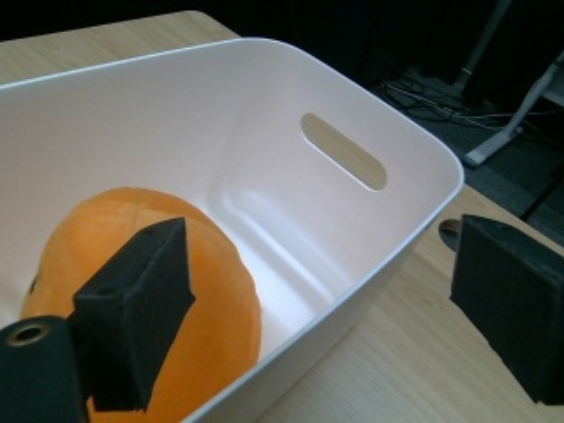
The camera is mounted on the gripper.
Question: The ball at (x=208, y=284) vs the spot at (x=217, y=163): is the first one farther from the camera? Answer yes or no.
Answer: No.

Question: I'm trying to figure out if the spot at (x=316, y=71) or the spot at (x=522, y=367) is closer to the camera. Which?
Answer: spot at (x=522, y=367)

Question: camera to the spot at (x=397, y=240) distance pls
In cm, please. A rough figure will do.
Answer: 27

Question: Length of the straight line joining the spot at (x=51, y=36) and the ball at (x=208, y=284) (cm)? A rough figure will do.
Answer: 50

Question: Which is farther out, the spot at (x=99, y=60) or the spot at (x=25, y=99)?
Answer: spot at (x=99, y=60)

